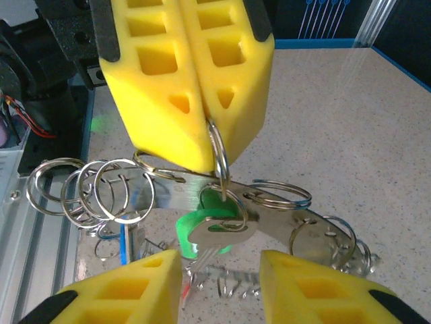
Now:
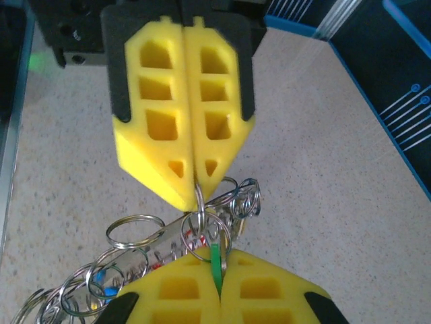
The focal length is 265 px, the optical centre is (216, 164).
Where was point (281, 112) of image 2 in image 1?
[331, 124]
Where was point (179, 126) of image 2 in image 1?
moved
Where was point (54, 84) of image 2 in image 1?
[111, 138]
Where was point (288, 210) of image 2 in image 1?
[361, 225]
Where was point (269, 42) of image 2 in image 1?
[306, 62]
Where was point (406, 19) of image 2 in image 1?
out of view
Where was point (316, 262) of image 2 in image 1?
[413, 285]
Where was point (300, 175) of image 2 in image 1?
[368, 186]
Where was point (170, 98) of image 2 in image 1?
moved
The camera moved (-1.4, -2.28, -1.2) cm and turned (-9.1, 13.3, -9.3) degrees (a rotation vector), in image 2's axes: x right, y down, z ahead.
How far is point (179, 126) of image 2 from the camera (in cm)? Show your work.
Match in image 1: it moved, so can't triangulate
Depth ≈ 8.9 cm
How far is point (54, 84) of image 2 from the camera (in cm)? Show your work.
Match in image 1: (111, 138)
Lens distortion: small
With the camera's turn undone = (111, 138) rotated by (9.1, -13.3, 9.3) degrees = (36, 63)
Parallax in y = 63 − 84 = -21 px
Pixels from centre = 63 − 164 = -101 px
Depth = (focal length × move down − pixels from centre × move ahead) / parallax = (265 × (-2.28) − (-101) × (-1.2)) / (-21) = (-604.2 − 121.2) / (-21) = -725.4 / (-21) = 34.5 cm
